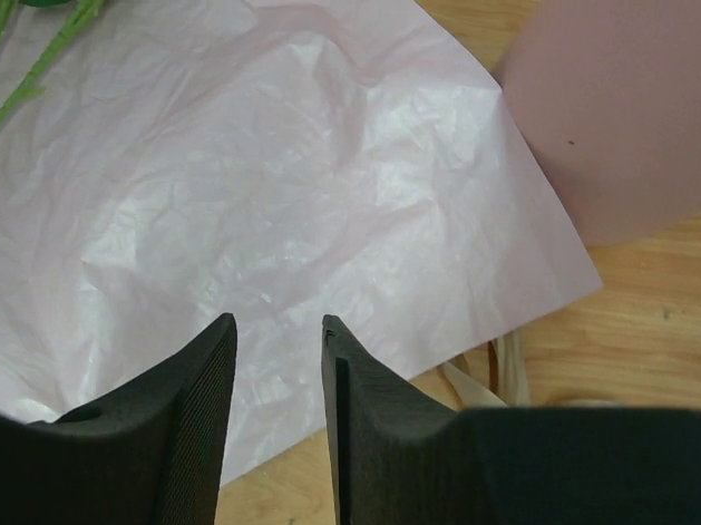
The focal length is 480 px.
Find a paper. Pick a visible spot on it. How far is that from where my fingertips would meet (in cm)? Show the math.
Where the fingertips would meet: at (279, 327), depth ≈ 14.9 cm
Paper: at (262, 164), depth ≈ 26.6 cm
Ahead = object depth − fingertip depth = 26.6 − 14.9 = 11.7 cm
Right of the fingertips ≈ -1.4 cm
Down from the fingertips ≈ -7.5 cm
Straight-line distance = √(ahead² + right² + down²) = √(11.7² + (-1.4)² + (-7.5)²) = 14.0 cm
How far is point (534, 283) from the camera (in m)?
0.213
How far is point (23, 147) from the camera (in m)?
0.281
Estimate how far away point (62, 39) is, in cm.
28.3
